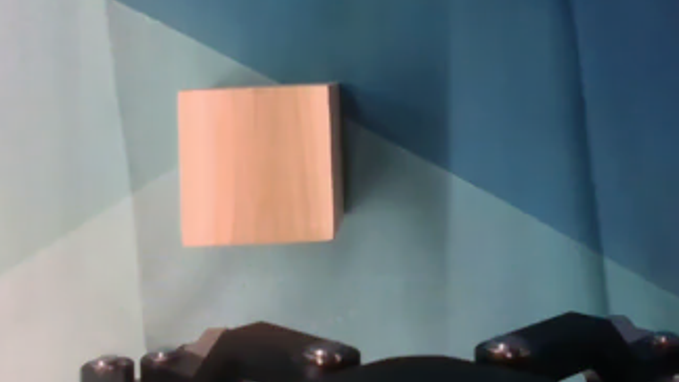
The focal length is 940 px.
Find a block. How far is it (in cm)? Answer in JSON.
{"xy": [263, 179], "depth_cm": 36.1}
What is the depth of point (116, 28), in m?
0.417
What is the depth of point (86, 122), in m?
0.416
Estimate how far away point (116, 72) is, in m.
0.417
